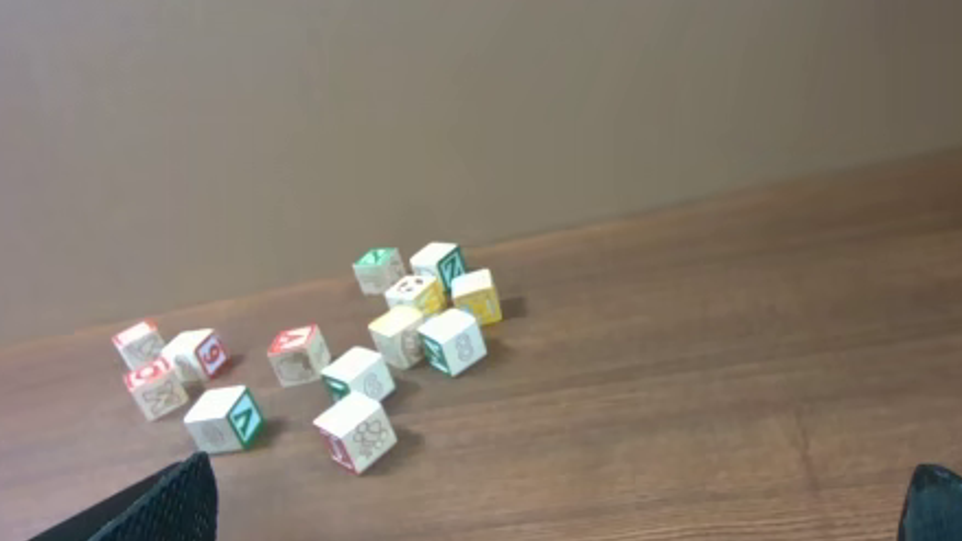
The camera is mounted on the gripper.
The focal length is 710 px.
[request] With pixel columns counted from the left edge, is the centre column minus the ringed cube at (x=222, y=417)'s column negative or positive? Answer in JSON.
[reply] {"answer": "positive"}
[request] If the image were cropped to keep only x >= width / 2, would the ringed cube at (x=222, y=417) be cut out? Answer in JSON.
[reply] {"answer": "yes"}
